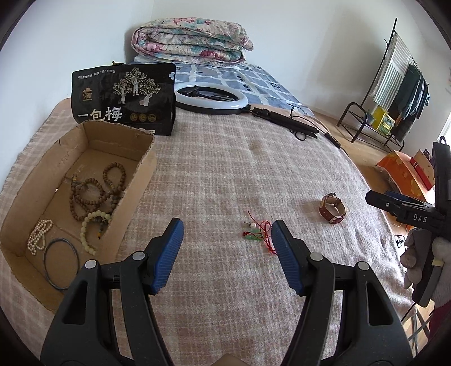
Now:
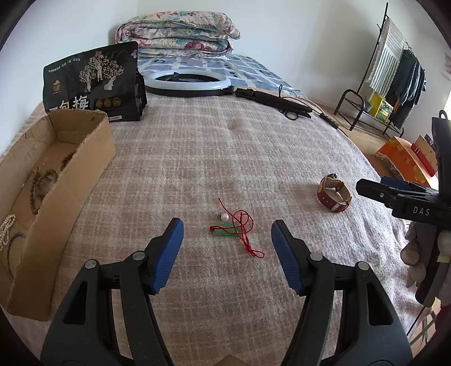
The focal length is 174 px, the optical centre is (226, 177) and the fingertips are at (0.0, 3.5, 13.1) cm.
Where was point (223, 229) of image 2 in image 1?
[253, 234]
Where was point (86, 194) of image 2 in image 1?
[136, 204]
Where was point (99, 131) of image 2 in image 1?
[150, 152]
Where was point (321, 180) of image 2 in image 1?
[323, 197]
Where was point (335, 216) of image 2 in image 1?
[332, 226]
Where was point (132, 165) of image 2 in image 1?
[174, 180]
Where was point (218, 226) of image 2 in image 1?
[249, 232]
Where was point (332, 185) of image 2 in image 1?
[332, 201]
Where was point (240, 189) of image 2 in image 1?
[263, 204]
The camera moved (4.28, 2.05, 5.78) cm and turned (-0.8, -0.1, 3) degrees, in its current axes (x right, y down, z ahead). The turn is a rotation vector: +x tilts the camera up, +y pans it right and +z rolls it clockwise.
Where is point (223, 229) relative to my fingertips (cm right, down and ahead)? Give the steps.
Match in image 1: (253, 234)
Lens distortion: small
With the camera's turn undone = (253, 234) rotated by (0.8, 0.1, -3) degrees = (256, 230)
Disparity in x = 256 - 223 = 33 px
Pixels from centre = 256 - 226 = 30 px
Depth = (focal length * move right - pixels from centre * move ahead) / disparity = (174 * 4.28 - 30 * 5.78) / 33 = (744.72 - 173.4) / 33 = 571.32 / 33 = 17.3 cm
Right of the camera = (x - centre x) * depth / focal length = (223 - 226) * 17.3 / 174 = -0.3 cm
Down from the camera = (y - centre y) * depth / focal length = (229 - 177) * 17.3 / 174 = 5.2 cm
From the fingertips = (right, down, depth) - fingertips = (-0.3, 5.2, 17.3) - (0.0, 3.5, 13.1) = (-0.3, 1.7, 4.2) cm
Between the fingers? no
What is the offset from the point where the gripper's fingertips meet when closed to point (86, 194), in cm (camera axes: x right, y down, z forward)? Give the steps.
Match in image 1: (136, 204)
Lens distortion: too large to triangulate
Depth ~ 15.1 cm
Right of the camera ~ -15.9 cm
Down from the camera ~ 2.0 cm
From the fingertips = (right, down, depth) - fingertips = (-15.9, 2.0, 15.1) - (0.0, 3.5, 13.1) = (-15.9, -1.5, 2.0) cm
Between the fingers? no
